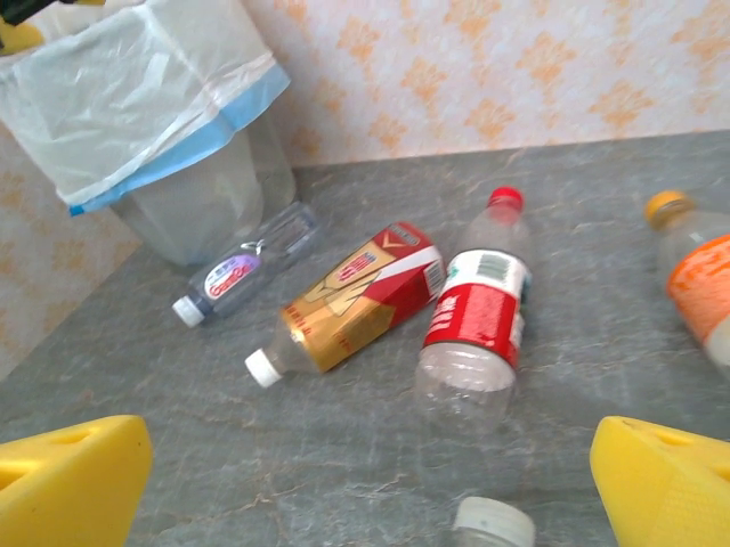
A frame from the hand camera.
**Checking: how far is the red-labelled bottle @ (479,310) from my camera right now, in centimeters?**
Around 30.6 cm

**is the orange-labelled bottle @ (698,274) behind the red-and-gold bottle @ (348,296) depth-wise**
Nope

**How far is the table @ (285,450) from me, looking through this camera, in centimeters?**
Around 34.3 cm

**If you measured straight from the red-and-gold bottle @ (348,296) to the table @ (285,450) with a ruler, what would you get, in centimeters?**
Around 12.8 cm

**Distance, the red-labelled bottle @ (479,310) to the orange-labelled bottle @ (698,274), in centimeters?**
Around 13.2 cm

